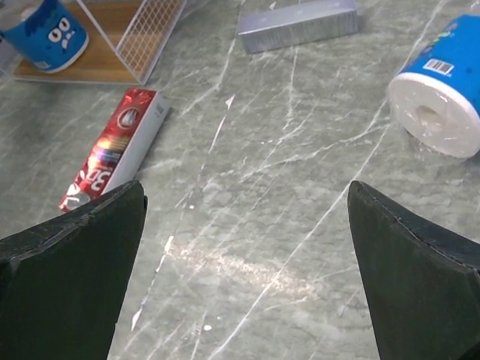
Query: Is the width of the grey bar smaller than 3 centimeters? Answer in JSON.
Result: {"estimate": false}
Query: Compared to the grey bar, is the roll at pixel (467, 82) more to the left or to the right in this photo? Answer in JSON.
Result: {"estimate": "right"}
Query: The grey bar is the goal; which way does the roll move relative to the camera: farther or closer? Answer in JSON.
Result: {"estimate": "farther"}
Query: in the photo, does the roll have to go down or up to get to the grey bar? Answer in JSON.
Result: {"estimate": "up"}
